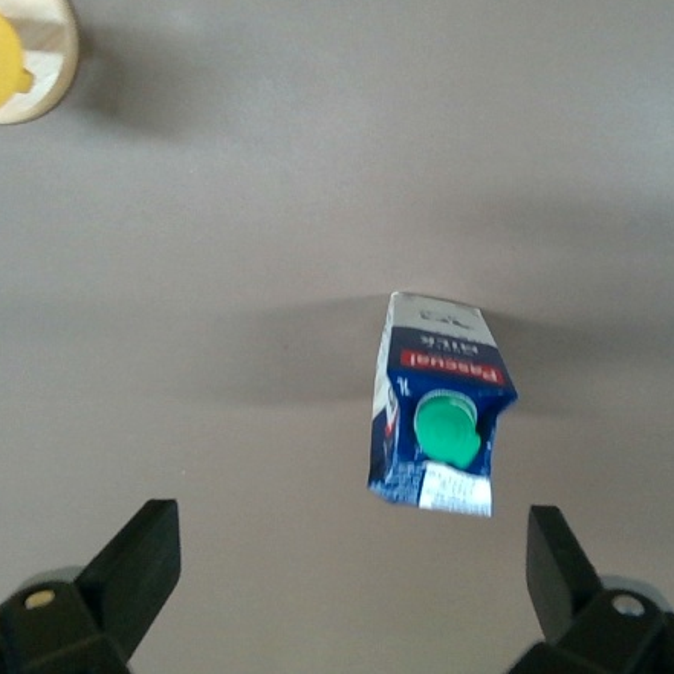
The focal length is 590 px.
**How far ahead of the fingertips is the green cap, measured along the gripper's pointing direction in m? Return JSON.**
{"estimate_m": 0.139}

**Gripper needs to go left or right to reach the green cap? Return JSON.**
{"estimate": "right"}

